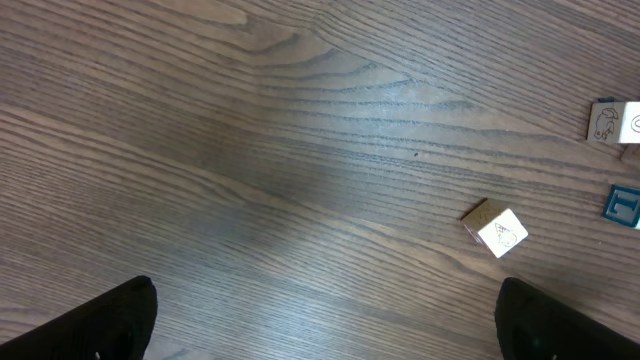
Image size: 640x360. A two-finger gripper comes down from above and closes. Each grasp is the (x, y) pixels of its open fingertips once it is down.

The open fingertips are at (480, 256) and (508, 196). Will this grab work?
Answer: Yes

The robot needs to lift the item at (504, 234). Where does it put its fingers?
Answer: [[461, 244], [511, 203]]

